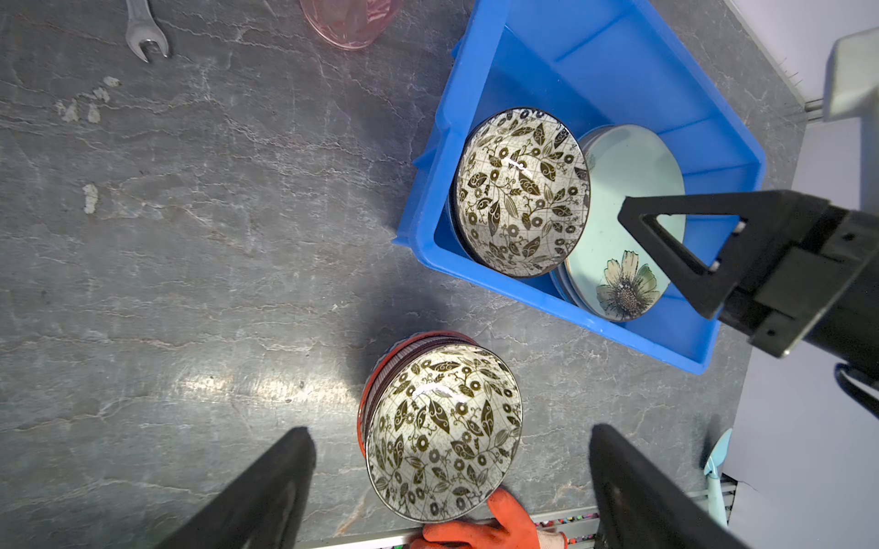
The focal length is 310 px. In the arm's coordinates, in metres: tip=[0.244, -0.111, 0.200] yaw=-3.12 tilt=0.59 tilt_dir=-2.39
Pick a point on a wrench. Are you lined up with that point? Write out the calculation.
Wrench: pixel (144, 31)
Where the gripper would land: (342, 315)
Gap right in the image: about -0.113 m
Gap up in the image: about 0.181 m
Image right, in the arm's axes = (cos(yaw), sin(yaw)) = (cos(-3.12), sin(-3.12)) = (-1.000, -0.022)
Image up, in the arm's axes = (-sin(yaw), cos(yaw)) = (0.022, -1.000)
Move = gap right * image right + gap up * image up = -0.113 * (-1.000, -0.022) + 0.181 * (0.022, -1.000) = (0.117, -0.179) m
Target = tip + move = (0.244, -0.111) + (0.117, -0.179) = (0.361, -0.290) m
Length of the move = sqrt(0.117^2 + (-0.179)^2) = 0.214 m
Lined up (within 0.02 m)? 0.214 >= 0.02, so no
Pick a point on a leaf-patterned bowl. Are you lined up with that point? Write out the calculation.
Leaf-patterned bowl: pixel (444, 429)
Where the gripper would land: (342, 315)
Gap right in the image: about 0.074 m
Gap up in the image: about -0.092 m
Image right, in the arm's axes = (cos(yaw), sin(yaw)) = (cos(-3.12), sin(-3.12)) = (-1.000, -0.022)
Image up, in the arm's axes = (-sin(yaw), cos(yaw)) = (0.022, -1.000)
Move = gap right * image right + gap up * image up = 0.074 * (-1.000, -0.022) + (-0.092) * (0.022, -1.000) = (-0.076, 0.090) m
Target = tip + move = (0.244, -0.111) + (-0.076, 0.090) = (0.168, -0.021) m
Length of the move = sqrt((-0.076)^2 + 0.090^2) = 0.118 m
Lined up (within 0.02 m)? 0.118 >= 0.02, so no
